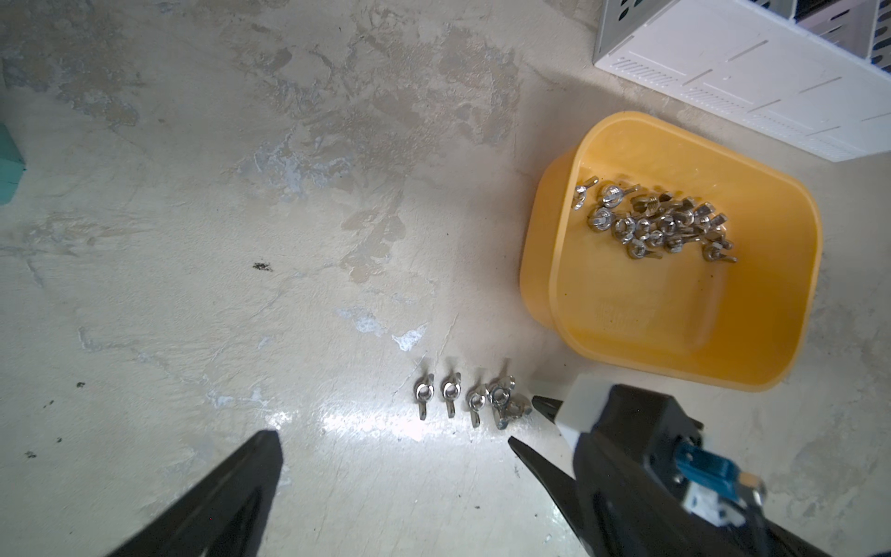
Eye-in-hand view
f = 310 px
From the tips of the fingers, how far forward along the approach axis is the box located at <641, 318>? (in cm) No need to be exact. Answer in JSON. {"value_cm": 18}
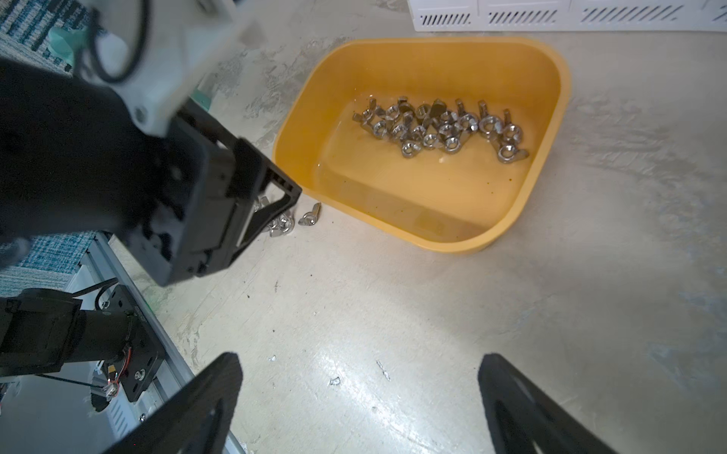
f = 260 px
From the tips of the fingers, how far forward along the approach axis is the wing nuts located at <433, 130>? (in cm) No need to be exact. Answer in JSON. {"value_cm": 23}
